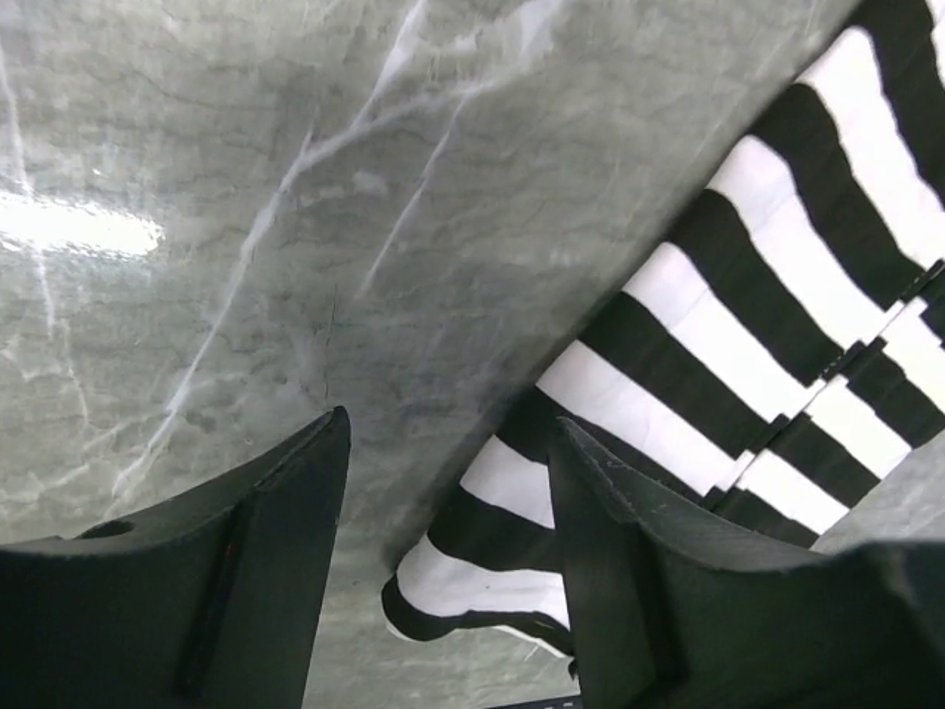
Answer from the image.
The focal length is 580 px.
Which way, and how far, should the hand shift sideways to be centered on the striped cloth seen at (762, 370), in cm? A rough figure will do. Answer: 11 to the right
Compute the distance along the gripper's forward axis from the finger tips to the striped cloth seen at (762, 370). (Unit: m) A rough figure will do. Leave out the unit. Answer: 0.05
